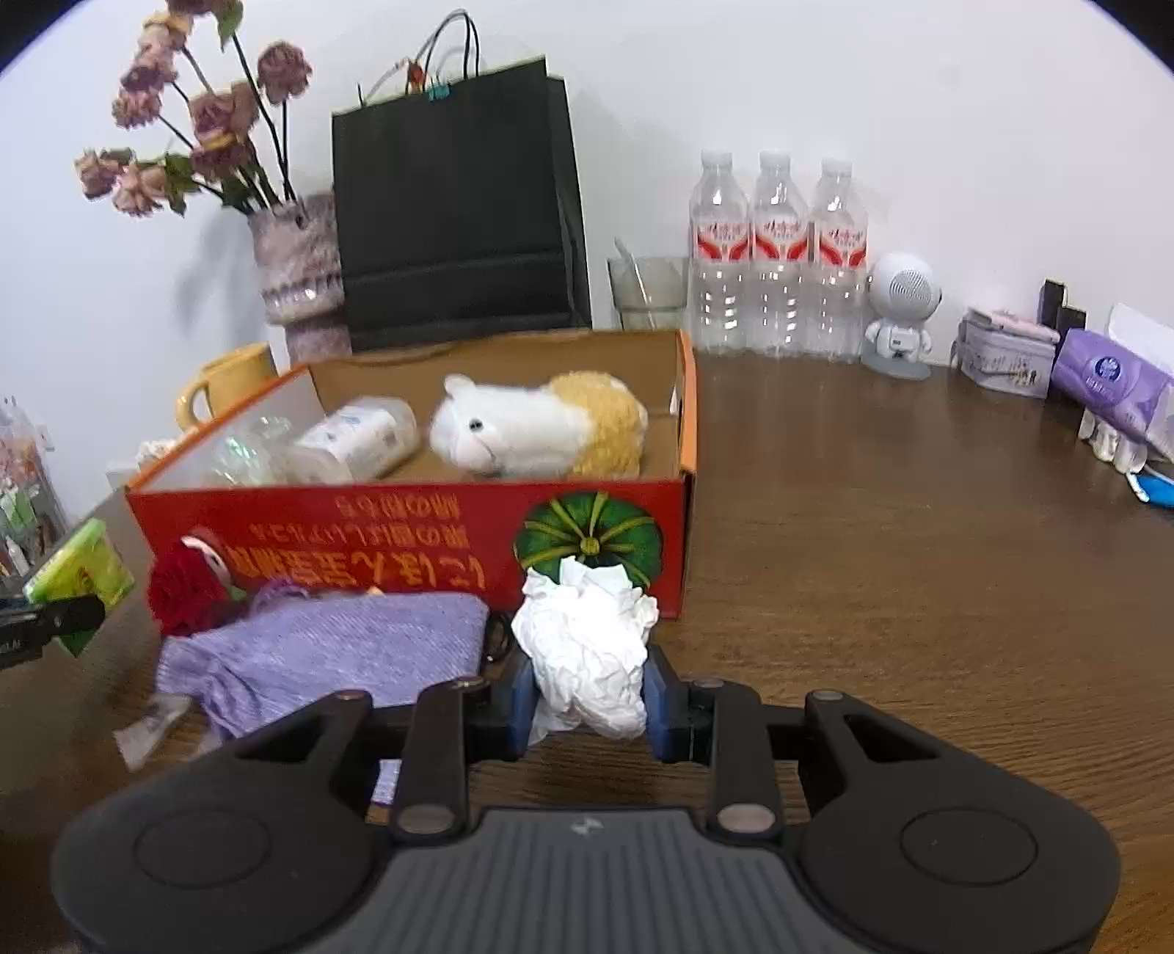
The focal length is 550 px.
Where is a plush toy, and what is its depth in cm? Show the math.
Pixel: (580, 425)
Endpoints: (432, 423), (646, 425)
Size in the image = sqrt((646 - 432)^2 + (425 - 423)^2) = 214 px
Physical size ≈ 11.9 cm
Distance from the camera = focal length * physical size / size in the image = 550 * 11.9 / 214 = 30.6 cm
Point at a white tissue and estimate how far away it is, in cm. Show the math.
Pixel: (585, 627)
Endpoints: (525, 651), (644, 645)
Size in the image = sqrt((644 - 525)^2 + (651 - 645)^2) = 119 px
Physical size ≈ 2.9 cm
Distance from the camera = focal length * physical size / size in the image = 550 * 2.9 / 119 = 13.4 cm
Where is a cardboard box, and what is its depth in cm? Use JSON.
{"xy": [425, 528], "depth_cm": 21.4}
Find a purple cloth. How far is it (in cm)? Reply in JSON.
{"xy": [295, 650], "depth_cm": 18.5}
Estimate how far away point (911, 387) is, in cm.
46.1
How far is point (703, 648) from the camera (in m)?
0.215
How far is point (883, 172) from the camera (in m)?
0.430
